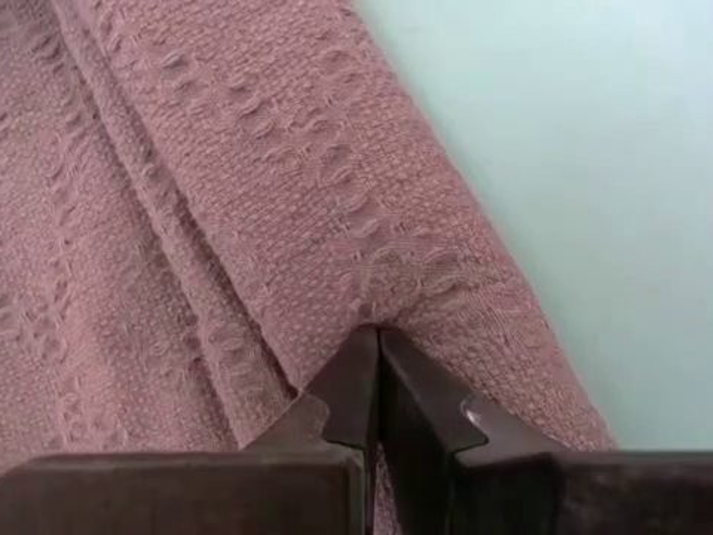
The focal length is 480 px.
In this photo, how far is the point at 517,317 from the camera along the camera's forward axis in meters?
0.104

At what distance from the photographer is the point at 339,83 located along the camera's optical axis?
11.7cm

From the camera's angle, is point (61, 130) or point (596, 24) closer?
point (596, 24)

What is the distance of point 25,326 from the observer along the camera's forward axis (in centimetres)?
14.1

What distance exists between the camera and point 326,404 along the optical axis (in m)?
0.071

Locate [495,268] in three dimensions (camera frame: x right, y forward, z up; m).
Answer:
(0.030, 0.107, 0.000)

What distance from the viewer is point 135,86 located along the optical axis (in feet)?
0.420

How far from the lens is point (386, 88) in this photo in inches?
4.54

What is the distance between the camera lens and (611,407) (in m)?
0.098

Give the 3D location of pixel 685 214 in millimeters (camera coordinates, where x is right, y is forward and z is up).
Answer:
(63, 95, 10)

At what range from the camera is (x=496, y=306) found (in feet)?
0.346

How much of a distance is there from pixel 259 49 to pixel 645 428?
0.122 m

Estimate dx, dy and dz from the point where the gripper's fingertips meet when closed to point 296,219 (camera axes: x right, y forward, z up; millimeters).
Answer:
(-19, 8, 32)

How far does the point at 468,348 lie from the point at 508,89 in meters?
0.056

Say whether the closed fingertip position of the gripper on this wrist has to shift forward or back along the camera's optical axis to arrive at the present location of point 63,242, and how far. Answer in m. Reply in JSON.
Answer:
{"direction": "forward", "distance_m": 0.030}

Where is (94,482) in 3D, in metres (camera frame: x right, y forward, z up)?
(-0.020, 0.035, -0.016)

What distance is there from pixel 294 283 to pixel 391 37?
0.202 feet

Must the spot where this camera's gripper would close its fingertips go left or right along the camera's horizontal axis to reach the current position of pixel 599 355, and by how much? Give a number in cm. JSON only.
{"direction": "right", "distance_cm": 4.5}

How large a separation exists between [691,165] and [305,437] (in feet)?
0.292

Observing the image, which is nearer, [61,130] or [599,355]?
[599,355]

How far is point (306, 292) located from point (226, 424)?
1.60 inches

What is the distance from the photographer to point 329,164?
116 mm

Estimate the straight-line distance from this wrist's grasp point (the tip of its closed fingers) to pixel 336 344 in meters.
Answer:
0.010

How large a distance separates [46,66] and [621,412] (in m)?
0.182
